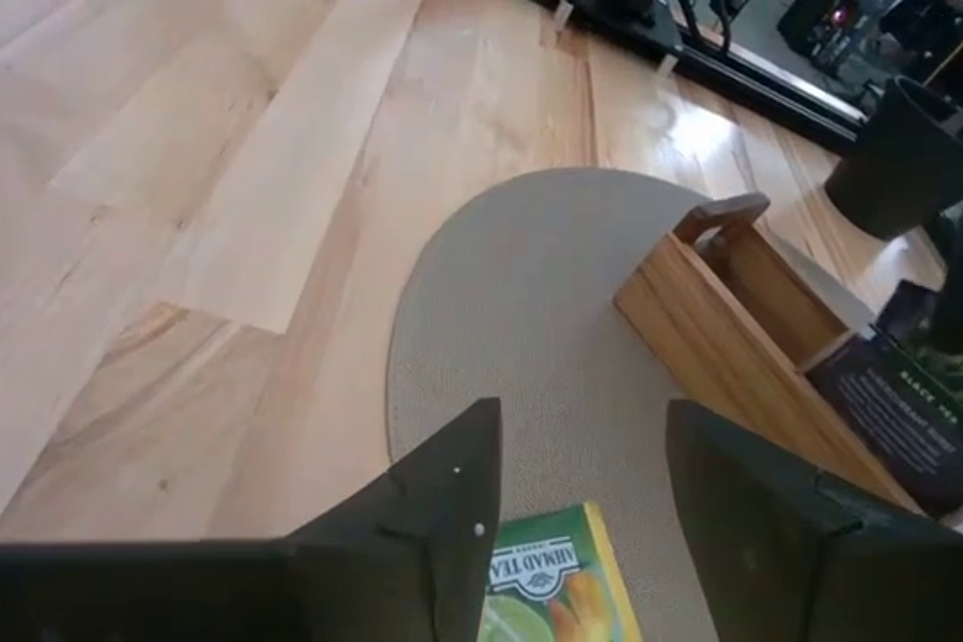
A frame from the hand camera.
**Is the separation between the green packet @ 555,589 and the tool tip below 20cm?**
Yes

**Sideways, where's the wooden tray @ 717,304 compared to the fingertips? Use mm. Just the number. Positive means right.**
67

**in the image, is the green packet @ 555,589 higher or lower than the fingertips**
Lower

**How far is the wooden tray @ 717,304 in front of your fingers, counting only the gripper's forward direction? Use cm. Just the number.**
14.1

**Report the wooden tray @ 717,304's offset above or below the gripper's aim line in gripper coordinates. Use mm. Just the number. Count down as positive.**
24

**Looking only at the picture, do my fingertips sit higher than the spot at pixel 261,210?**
No

